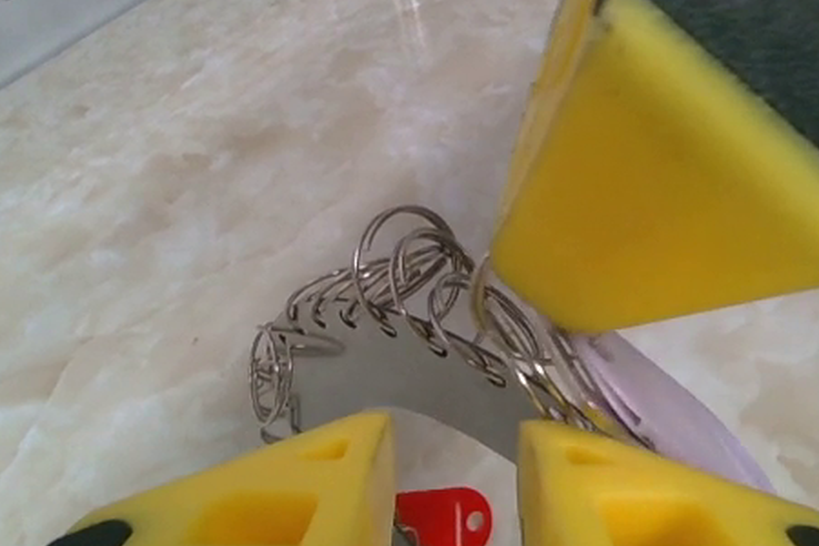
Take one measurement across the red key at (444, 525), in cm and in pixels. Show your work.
Physical size: about 3.0 cm
Opposite edges: (403, 525), (492, 525)
Size in the image = 492 - 403 = 89 px
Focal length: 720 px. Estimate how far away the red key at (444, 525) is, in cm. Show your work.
Depth = focal length * physical size / size in the image = 720 * 3.0 / 89 = 24.3 cm
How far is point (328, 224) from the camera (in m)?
0.351
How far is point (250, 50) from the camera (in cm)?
48.4
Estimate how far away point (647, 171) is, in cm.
6.5
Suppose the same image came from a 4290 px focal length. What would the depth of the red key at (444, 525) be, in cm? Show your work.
Depth = focal length * physical size / size in the image = 4290 * 3.0 / 89 = 144.6 cm
